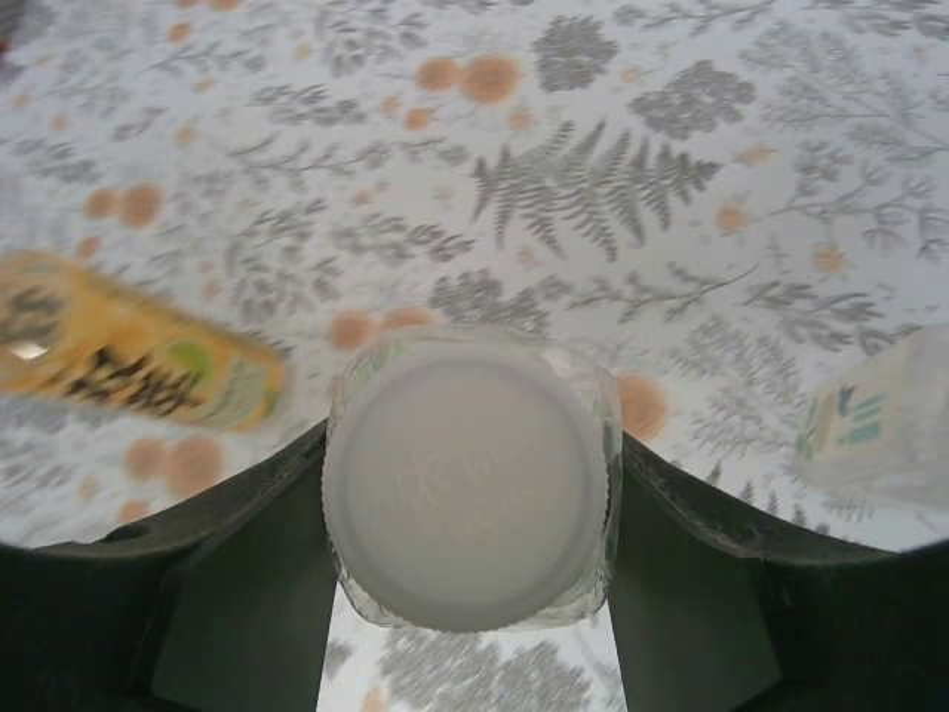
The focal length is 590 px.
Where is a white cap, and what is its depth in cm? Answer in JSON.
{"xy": [466, 488], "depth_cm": 11.2}
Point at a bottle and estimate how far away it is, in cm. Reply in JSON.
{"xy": [86, 340], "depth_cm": 24.1}
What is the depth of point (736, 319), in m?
0.335
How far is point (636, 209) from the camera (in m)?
0.365
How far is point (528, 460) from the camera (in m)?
0.111
